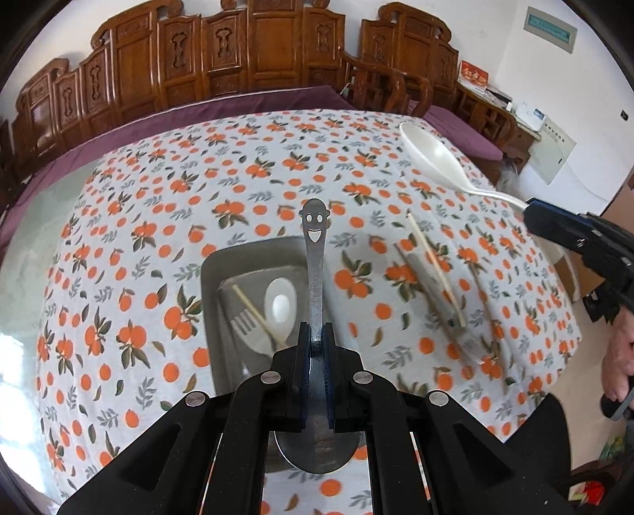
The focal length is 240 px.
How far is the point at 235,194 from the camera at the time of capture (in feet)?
1.155

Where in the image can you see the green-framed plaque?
(551,30)

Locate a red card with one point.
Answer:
(474,75)

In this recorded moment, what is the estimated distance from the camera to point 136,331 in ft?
0.731

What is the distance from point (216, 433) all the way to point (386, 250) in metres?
0.299

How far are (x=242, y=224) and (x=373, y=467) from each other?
319 millimetres

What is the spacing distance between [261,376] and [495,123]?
1.587 meters

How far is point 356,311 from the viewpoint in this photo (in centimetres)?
27.1

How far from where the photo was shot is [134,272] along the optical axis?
263mm

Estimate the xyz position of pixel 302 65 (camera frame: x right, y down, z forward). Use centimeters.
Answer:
(-7.3, -100.9, 88.8)

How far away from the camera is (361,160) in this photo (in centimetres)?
43.9

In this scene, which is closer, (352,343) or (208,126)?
(352,343)

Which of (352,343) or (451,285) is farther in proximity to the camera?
(451,285)

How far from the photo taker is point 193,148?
42.3cm

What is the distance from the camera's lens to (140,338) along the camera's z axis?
0.220 metres

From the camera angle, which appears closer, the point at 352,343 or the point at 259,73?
the point at 352,343

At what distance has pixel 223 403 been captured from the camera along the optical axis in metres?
0.072

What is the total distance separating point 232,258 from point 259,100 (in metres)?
0.939

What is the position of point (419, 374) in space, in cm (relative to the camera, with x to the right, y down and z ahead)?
(11.4, 11.7, 23.6)
